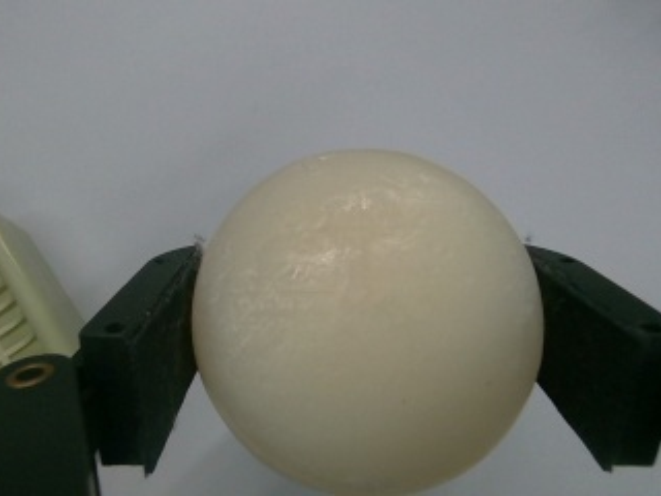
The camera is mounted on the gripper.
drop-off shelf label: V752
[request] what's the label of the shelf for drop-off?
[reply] V752
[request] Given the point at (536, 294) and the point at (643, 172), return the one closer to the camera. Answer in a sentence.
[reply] From the camera's viewpoint, the closer of the point at (536, 294) and the point at (643, 172) is the point at (536, 294).
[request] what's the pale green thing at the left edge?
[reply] it looks like part of a plastic basket or tray with slots in it.
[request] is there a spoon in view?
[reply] no, there isn't one
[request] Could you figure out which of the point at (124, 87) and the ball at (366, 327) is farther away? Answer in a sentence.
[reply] Of the point at (124, 87) and the ball at (366, 327), the more remote from the camera is the point at (124, 87).
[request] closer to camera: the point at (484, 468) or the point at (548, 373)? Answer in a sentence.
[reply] Between the point at (484, 468) and the point at (548, 373), the one closer to the camera is the point at (548, 373).
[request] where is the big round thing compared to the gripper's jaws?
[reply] it's between the two dark jaws of the gripper.
